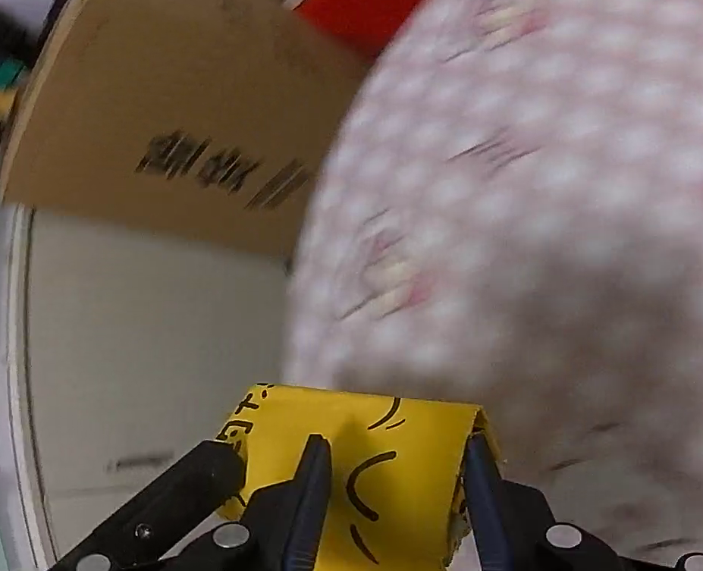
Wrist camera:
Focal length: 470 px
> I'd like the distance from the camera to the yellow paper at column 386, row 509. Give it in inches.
4.1 inches
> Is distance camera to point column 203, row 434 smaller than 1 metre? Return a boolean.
True
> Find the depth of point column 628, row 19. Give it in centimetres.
15.8 centimetres
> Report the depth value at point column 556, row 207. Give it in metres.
0.174 metres
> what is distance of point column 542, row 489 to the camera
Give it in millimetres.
160 millimetres
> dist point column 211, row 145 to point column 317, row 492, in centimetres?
77.1 centimetres
